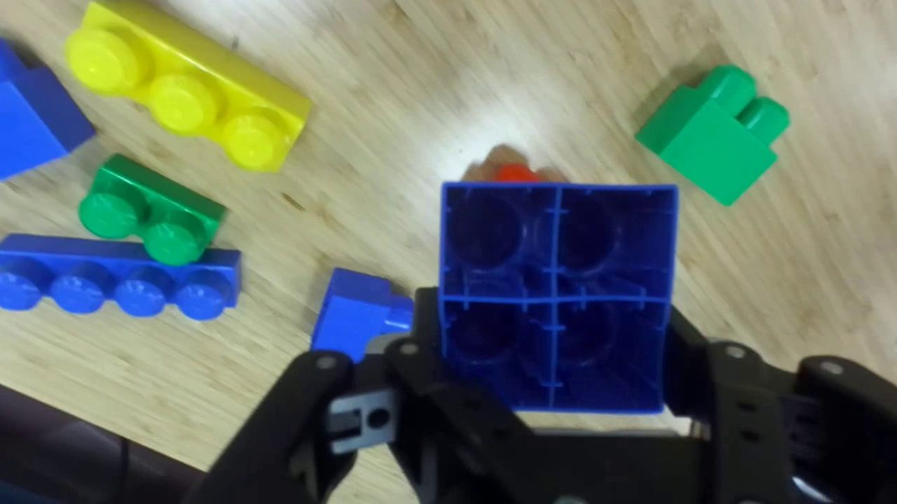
How wide is the blue block seen at column 568, row 358, so I know how far to open the claw? Tell me briefly.
I'd say 6.1 cm.
Q: distance between the green brick seen at column 138, row 204 and the yellow plastic brick seen at column 141, row 58? Tell me briefly.
Straight line: 8.7 cm.
what depth is the yellow plastic brick seen at column 141, row 58 at
Tell me briefly.
Depth: 21.4 cm.
what's the real distance the blue block seen at column 568, row 358 to the small blue brick seen at column 362, row 313
Tell me briefly.
Just about 18.8 cm.
